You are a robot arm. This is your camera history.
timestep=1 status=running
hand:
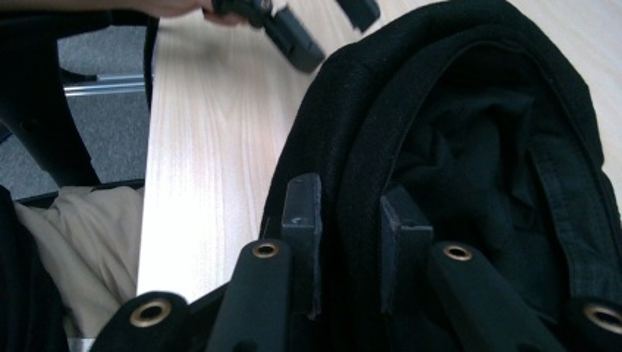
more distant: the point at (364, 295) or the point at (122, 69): the point at (122, 69)
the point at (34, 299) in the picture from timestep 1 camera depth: 25 centimeters
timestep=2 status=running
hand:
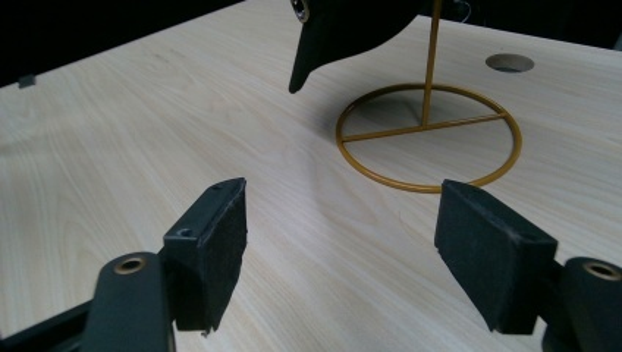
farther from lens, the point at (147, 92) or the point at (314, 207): the point at (147, 92)
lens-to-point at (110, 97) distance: 43 centimeters
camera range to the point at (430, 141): 28 centimeters
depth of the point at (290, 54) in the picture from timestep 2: 45 centimeters
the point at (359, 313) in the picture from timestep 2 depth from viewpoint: 18 centimeters
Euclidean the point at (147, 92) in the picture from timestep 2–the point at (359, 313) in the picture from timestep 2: 39 centimeters
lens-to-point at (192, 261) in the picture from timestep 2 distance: 7 centimeters
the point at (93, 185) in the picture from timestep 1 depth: 50 centimeters
